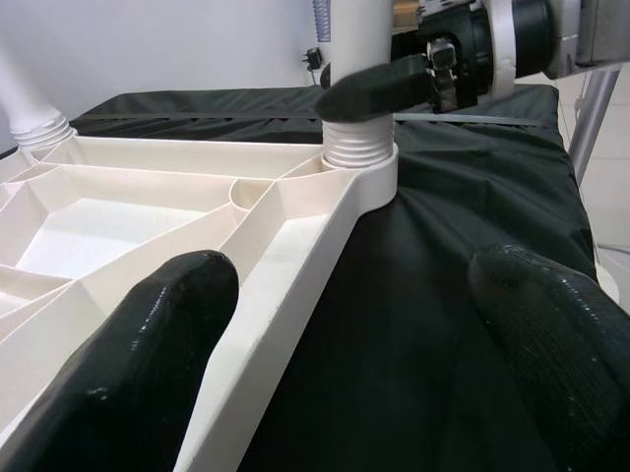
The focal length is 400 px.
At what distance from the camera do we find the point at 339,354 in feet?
0.606

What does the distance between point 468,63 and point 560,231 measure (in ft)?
0.344

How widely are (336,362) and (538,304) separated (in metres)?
0.123

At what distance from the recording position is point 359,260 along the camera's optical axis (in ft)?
0.772

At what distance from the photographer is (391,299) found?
207 mm

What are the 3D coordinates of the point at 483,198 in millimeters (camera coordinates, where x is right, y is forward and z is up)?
(106, 260, 20)

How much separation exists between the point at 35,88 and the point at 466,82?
35.8 centimetres

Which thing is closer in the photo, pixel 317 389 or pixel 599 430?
pixel 599 430

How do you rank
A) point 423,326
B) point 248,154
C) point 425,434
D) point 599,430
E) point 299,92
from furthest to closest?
point 299,92, point 248,154, point 423,326, point 425,434, point 599,430

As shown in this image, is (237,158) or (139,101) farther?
(139,101)

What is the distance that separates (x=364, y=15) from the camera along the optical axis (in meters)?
0.198

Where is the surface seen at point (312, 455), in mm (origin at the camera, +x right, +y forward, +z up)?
(-3, 151, -87)

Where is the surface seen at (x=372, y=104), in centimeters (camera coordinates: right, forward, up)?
(2.8, 21.2, 6.5)

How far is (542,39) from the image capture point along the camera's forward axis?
7.26 inches

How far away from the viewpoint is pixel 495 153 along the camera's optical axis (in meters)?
0.300

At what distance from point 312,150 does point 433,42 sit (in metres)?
0.099

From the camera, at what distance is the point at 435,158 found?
0.305 m

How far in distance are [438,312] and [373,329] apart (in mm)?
33

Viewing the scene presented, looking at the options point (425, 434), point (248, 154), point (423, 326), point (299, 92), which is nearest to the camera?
point (425, 434)

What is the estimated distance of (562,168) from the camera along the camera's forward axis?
0.905 ft

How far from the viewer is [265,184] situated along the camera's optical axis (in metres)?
0.243

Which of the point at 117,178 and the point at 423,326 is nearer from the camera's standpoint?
the point at 423,326

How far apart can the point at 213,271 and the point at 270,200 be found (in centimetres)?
14.6
